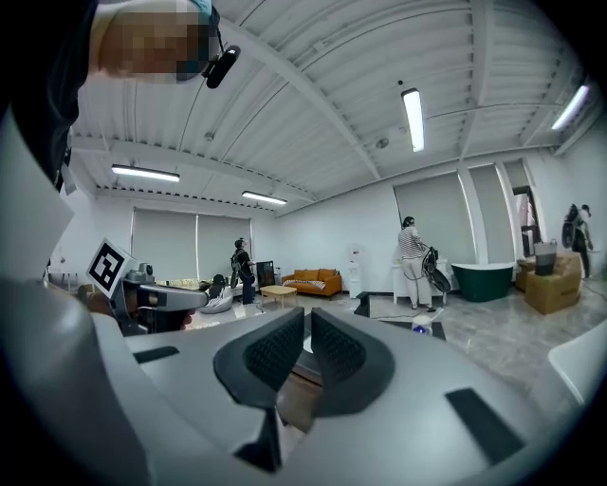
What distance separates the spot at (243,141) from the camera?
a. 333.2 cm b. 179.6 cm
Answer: b
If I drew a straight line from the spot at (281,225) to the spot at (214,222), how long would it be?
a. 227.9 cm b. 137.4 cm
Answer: a
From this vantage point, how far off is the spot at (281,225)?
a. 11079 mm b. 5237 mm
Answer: b
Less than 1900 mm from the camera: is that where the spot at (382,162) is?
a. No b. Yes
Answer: a
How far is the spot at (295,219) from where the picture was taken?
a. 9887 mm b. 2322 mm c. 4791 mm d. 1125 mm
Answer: c
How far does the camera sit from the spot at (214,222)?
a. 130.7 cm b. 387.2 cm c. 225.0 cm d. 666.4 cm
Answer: b
